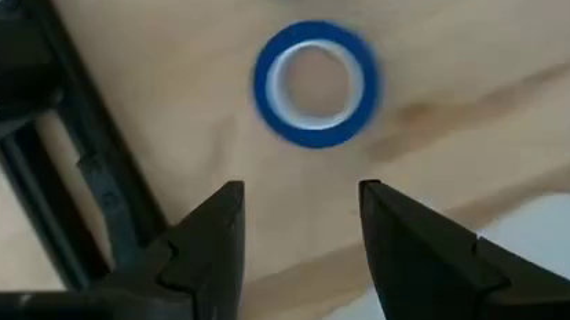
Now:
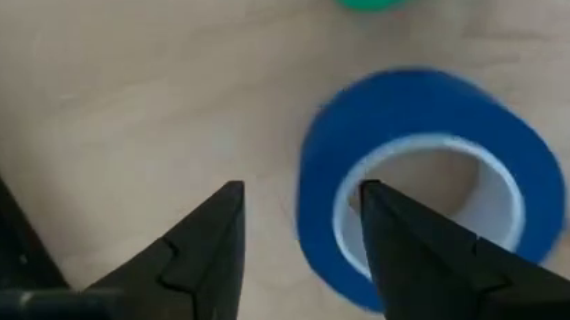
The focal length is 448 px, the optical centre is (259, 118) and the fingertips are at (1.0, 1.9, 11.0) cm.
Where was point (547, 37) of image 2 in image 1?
[373, 0]
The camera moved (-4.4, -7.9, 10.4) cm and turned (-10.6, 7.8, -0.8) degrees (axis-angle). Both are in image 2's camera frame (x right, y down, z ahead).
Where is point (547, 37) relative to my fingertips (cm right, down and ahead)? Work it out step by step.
Same point in image 1: (373, 0)
Lens distortion: small
Corrected for the turn = (373, 0) rotated by (10.6, -7.8, 0.8) degrees = (317, -89)
Disparity in x = 317 - 547 = -230 px
Pixels from centre = 317 - 259 = 58 px
Depth = (focal length · move right - pixels from centre · move ahead) / disparity = (448 · (-4.4) - 58 · 10.4) / (-230) = (-1971.2 - 603.2) / (-230) = -2574.4 / (-230) = 11.2 cm
Right of the camera = (x - centre x) · depth / focal length = (547 - 259) · 11.2 / 448 = 7.2 cm
Down from the camera = (y - centre y) · depth / focal length = (37 - 118) · 11.2 / 448 = -2.0 cm
From the fingertips = (right, down, depth) - fingertips = (7.2, -2.0, 11.2) - (1.0, 1.9, 11.0) = (6.2, -3.9, 0.2) cm
Between the fingers? no
